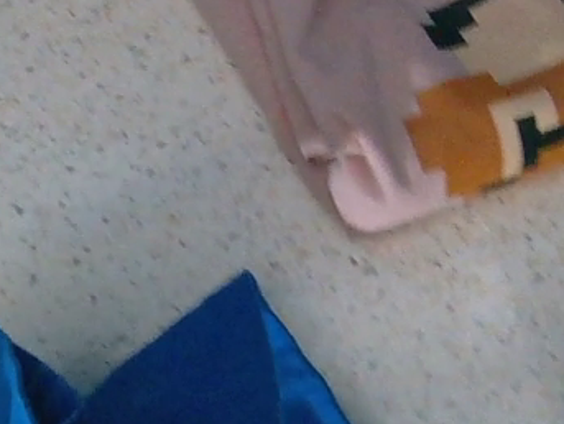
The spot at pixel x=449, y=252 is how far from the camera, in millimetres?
249 mm
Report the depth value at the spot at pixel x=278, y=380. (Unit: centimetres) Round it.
23 cm
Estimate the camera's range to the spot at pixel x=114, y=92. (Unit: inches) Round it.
11 in
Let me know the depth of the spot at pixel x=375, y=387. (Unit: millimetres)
235 mm
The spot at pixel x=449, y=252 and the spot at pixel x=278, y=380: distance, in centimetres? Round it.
8 cm
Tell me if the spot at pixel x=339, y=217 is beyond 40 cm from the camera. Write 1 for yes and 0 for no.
0
